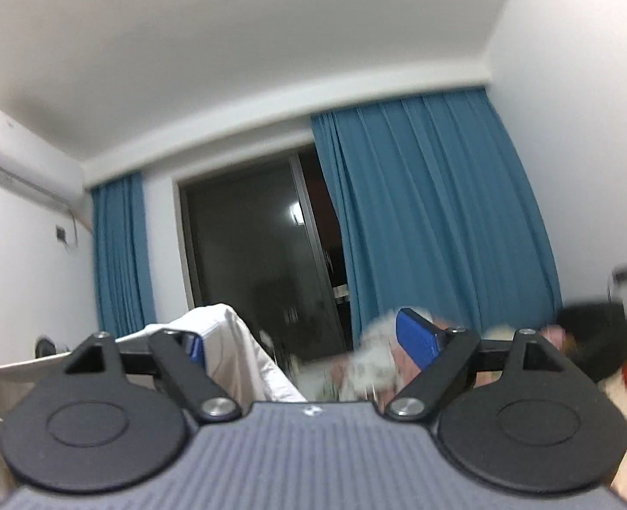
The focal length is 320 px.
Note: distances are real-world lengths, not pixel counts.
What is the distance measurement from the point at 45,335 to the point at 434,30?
119.89 inches

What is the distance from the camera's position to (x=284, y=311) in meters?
2.04

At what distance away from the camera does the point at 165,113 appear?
72.75 inches

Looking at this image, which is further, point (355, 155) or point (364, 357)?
point (355, 155)

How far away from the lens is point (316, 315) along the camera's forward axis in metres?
2.02

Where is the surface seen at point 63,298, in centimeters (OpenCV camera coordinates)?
(-157.1, 30.1, 157.5)

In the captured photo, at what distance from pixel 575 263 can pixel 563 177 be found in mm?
528

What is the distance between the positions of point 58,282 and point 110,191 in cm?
85.5

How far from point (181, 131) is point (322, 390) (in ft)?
6.15

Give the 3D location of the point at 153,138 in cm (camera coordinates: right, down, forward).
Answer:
(-114.1, -80.8, 198.1)

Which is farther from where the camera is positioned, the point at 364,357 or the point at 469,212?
the point at 469,212

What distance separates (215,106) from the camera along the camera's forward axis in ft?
6.40

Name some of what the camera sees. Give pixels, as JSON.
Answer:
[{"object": "white garment", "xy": [239, 350]}]

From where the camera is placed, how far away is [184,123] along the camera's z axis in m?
1.99

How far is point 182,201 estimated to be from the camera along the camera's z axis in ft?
7.17

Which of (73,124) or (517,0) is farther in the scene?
(73,124)

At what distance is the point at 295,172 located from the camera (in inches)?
86.25

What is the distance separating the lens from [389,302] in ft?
5.94
